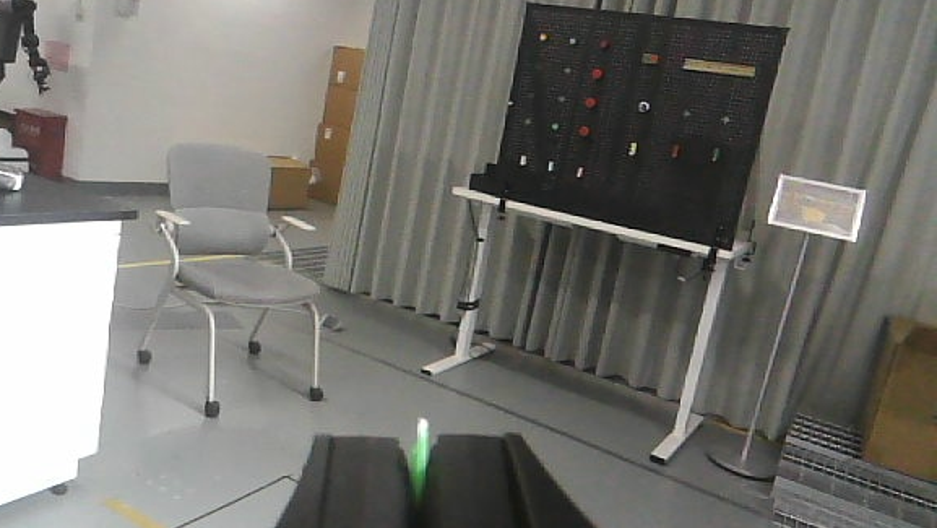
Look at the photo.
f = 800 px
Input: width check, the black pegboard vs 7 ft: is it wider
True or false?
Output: False.
